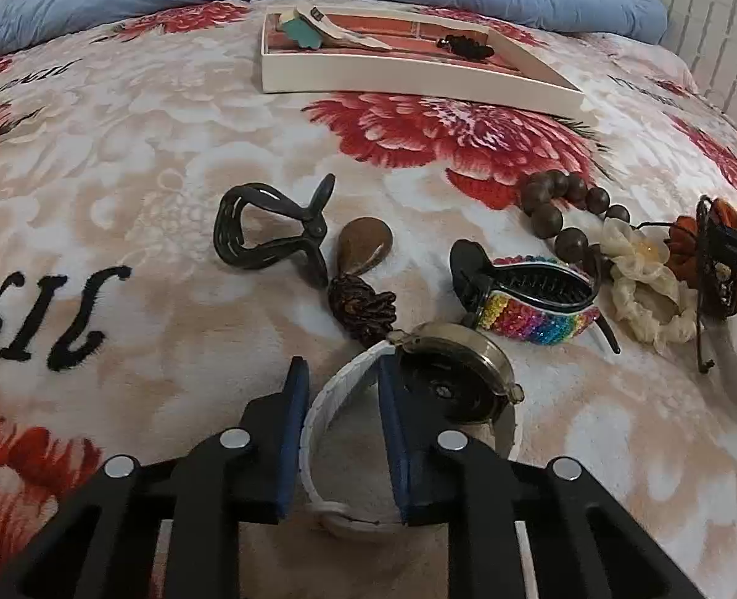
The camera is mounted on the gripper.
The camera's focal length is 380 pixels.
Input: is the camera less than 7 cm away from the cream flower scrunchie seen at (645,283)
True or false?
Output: False.
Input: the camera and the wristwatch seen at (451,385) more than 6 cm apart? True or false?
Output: True.
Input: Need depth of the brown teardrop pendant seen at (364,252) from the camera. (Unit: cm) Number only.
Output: 17.0
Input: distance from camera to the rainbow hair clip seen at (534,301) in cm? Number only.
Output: 14.3
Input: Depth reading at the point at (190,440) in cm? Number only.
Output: 11.1
